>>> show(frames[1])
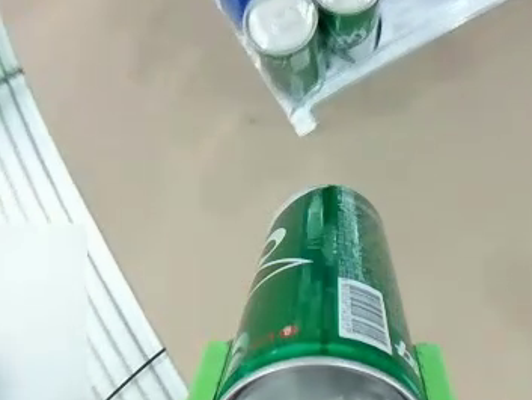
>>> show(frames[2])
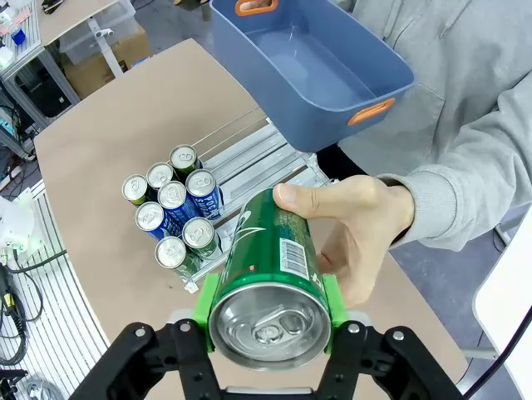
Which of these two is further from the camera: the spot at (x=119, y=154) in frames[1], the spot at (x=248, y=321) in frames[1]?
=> The spot at (x=119, y=154) in frames[1]
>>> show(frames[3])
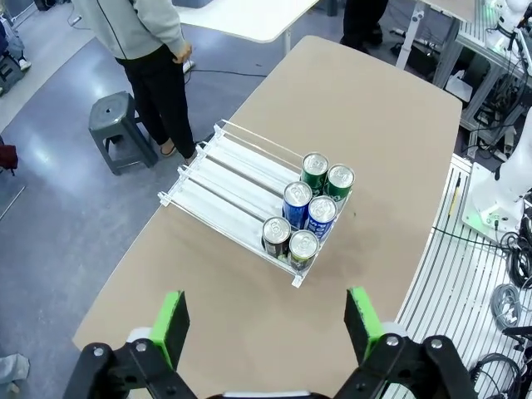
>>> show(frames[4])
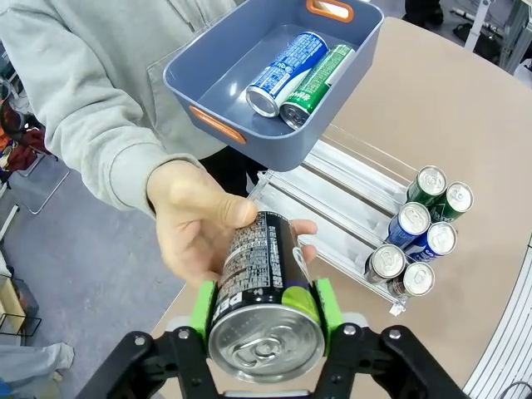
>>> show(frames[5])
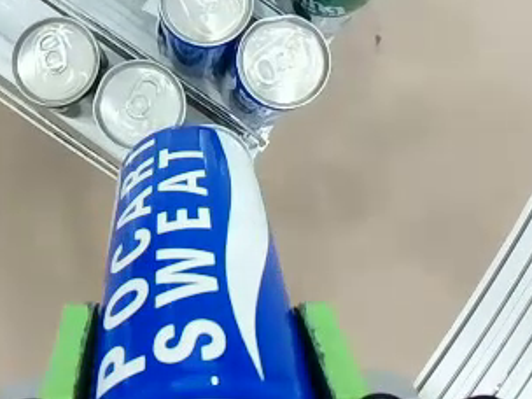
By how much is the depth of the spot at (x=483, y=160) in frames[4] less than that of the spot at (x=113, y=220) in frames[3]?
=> 43.3 inches
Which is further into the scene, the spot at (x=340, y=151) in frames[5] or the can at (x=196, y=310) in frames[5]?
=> The spot at (x=340, y=151) in frames[5]
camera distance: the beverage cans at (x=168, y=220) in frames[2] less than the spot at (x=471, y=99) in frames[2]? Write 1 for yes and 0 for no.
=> 0
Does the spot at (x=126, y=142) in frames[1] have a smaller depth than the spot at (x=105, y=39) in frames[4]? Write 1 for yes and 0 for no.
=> 0
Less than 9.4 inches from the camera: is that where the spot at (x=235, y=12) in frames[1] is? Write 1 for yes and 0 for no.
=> 0
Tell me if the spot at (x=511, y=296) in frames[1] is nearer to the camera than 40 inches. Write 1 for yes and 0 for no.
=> 1
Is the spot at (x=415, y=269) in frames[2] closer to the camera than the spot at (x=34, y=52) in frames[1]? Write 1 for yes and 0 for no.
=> 0
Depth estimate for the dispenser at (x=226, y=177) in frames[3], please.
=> About 28.1 inches
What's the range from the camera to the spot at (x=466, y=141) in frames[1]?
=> About 18.6 inches
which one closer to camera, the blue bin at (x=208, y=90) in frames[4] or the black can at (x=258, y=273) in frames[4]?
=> The black can
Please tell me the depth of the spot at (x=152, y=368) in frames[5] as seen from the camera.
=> About 4.5 inches
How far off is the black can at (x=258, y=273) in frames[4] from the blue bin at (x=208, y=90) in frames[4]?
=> About 13.2 inches
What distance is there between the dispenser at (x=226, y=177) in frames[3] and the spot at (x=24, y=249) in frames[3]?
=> About 73.0 inches
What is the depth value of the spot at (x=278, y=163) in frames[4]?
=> About 12.8 inches
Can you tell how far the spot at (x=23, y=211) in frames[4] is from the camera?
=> About 74.9 inches
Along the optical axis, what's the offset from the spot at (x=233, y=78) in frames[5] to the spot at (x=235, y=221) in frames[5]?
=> About -7.8 inches
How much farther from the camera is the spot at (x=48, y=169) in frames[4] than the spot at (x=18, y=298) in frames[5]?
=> 60.6 inches
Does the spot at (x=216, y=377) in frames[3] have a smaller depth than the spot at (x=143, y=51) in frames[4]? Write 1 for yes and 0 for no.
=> 0
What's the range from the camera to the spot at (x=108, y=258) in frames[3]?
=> About 61.2 inches
